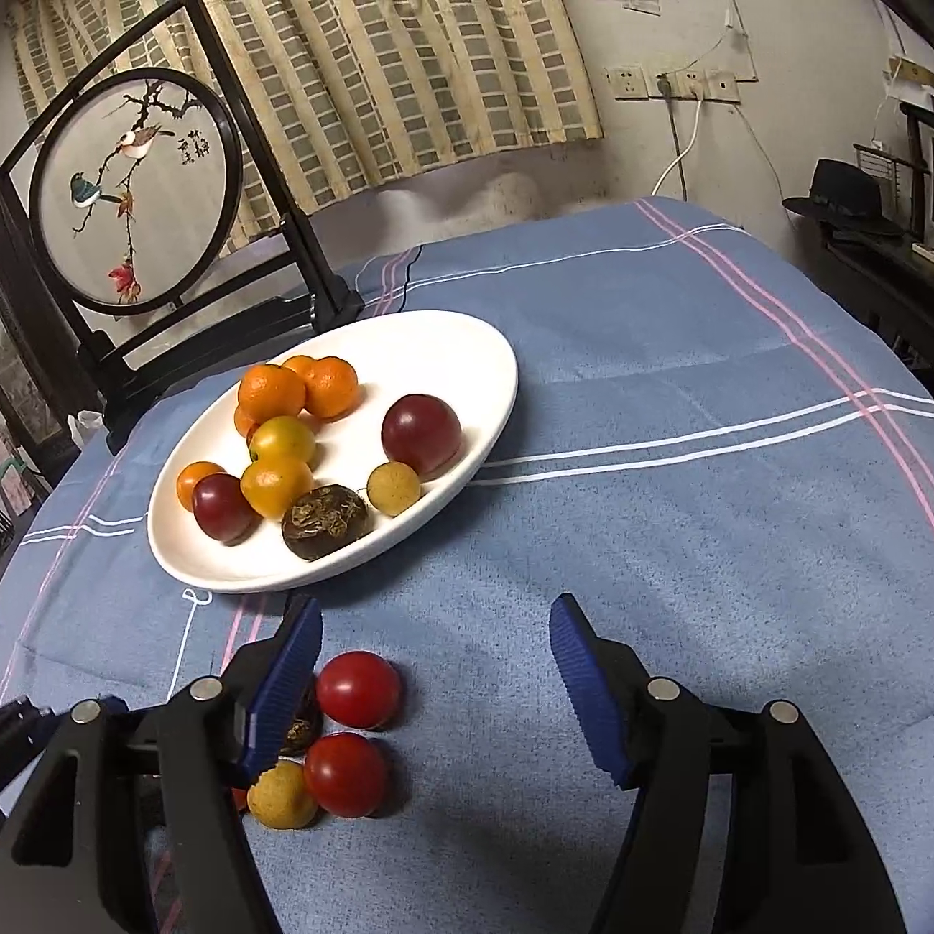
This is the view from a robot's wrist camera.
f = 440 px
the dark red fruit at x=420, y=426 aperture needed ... 3.9 cm.
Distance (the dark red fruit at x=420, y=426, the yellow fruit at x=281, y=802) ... 17.2 cm.
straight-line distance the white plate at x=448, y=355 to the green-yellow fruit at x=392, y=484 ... 13.2 cm.
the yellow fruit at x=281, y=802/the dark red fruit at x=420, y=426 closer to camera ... The yellow fruit.
